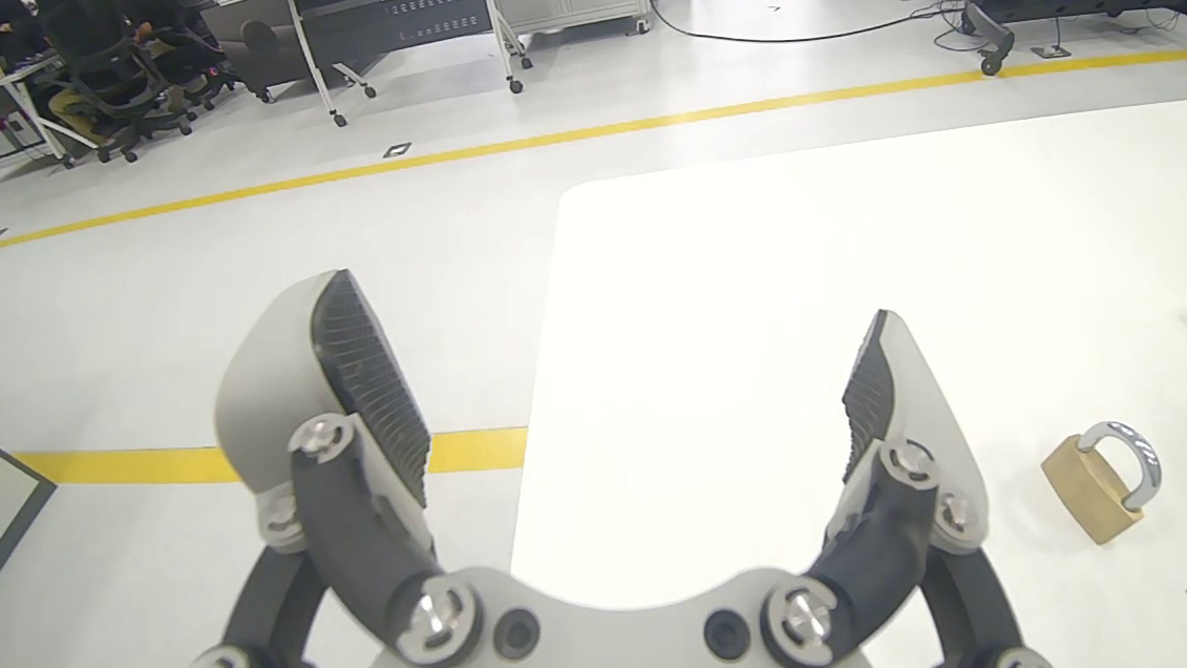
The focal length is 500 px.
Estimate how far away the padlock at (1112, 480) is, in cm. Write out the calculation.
Physical size ≈ 4.3 cm
Edges: (1078, 435), (1140, 518)
Apparent size = sqrt((1140 - 1078)^2 + (518 - 435)^2) = 104 px
Distance = focal length * physical size / apparent size = 500 * 4.3 / 104 = 20.7 cm
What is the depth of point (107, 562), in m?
1.12
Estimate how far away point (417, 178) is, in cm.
217.6
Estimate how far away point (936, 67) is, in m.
2.09
